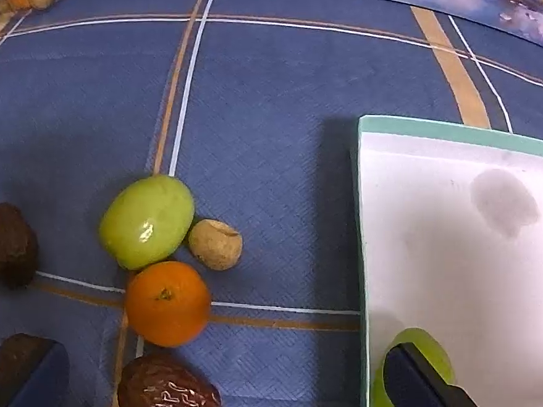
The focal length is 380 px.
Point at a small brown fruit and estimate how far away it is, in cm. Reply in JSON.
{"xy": [215, 243], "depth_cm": 17.9}
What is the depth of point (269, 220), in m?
0.200
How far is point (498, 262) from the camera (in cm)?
17.9
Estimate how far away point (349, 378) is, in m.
0.165
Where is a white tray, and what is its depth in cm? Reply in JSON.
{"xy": [524, 252], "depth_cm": 18.0}
